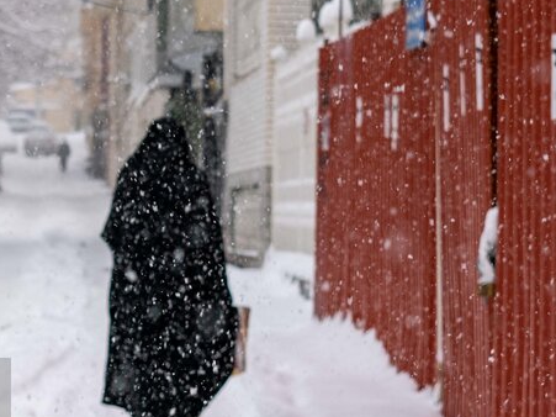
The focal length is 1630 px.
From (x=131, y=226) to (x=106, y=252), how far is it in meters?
18.9

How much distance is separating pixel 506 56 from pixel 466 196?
1.10 meters

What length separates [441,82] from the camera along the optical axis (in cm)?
947

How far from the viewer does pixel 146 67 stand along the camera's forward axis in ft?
142

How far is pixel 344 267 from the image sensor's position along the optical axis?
13.8 meters

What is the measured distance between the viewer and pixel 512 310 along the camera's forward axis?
7.52 meters

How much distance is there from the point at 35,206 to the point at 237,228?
23877mm

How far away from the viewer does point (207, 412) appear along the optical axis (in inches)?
410

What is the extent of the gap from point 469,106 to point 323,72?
708cm

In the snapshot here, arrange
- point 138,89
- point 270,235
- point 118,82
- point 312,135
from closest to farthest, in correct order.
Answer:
point 312,135 < point 270,235 < point 138,89 < point 118,82

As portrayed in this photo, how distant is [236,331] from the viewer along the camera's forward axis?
356 inches

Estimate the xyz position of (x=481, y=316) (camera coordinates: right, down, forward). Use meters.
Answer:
(1.00, 0.53, 8.14)

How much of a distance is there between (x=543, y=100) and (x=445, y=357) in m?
2.64

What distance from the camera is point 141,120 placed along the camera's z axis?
170 ft

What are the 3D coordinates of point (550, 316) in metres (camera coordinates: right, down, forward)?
(1.14, 0.45, 6.91)

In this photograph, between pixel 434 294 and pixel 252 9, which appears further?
pixel 252 9

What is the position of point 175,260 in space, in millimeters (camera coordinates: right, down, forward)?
(-563, 288, 8968)

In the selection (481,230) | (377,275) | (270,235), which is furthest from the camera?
(270,235)

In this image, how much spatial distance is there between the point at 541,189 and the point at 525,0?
92 centimetres

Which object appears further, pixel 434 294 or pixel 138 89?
pixel 138 89

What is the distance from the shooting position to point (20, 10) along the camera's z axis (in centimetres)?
5782

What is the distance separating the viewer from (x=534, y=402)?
7141 mm
